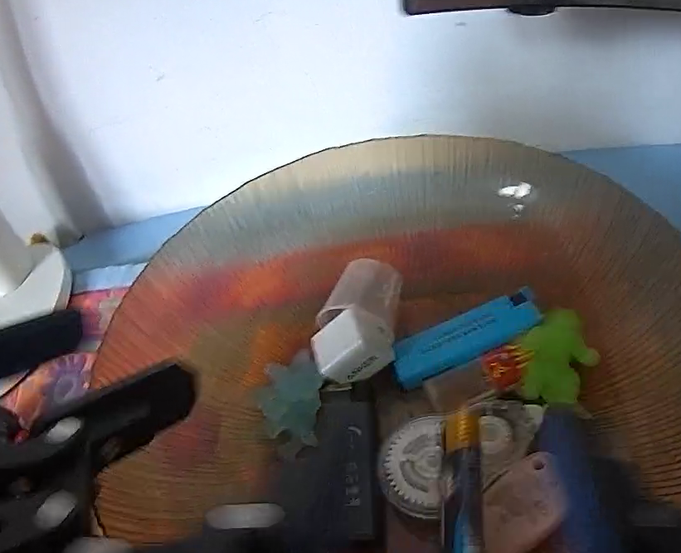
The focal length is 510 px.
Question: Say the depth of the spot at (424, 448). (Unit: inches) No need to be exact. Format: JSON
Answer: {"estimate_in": 8}

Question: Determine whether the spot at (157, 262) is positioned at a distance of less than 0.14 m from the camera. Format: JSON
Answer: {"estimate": false}

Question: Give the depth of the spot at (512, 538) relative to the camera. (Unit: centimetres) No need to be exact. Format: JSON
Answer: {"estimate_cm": 17}

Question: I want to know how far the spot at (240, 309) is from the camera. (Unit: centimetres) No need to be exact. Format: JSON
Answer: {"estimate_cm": 28}

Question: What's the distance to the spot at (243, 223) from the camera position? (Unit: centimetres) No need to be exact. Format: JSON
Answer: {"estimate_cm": 28}

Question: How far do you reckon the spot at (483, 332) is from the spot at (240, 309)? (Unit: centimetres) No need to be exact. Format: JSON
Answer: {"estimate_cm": 13}

